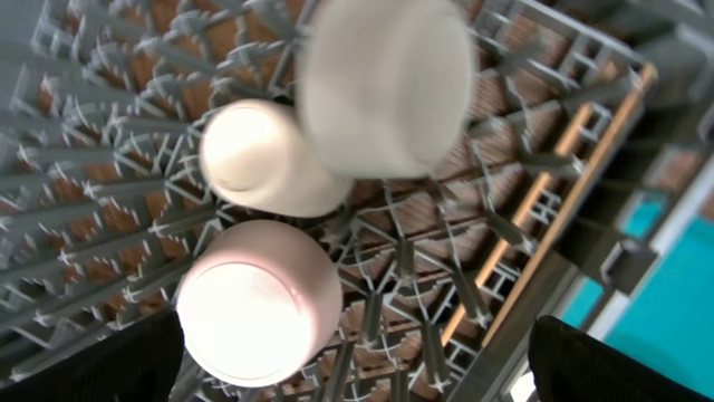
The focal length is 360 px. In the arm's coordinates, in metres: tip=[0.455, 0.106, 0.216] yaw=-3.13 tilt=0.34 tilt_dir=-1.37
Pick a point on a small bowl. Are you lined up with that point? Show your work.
Small bowl: at (259, 288)
Spot straight below the gripper: (373, 212)
Error right in the image ~ -0.068 m
Error up in the image ~ -0.038 m
Image right, in the arm's axes = (cos(yaw), sin(yaw)) = (cos(-3.13), sin(-3.13)) = (-1.000, -0.012)
Image up, in the arm's axes = (-sin(yaw), cos(yaw)) = (0.012, -1.000)
Move = error right * image right + error up * image up = -0.068 * (-1.000, -0.012) + (-0.038) * (0.012, -1.000) = (0.068, 0.039) m
New position = tip + move = (0.455, 0.106) + (0.068, 0.039) = (0.523, 0.145) m
Length of the move = sqrt(0.068**2 + 0.039**2) = 0.078 m
Lined up (within 0.02 m)? 0.078 >= 0.02, so no
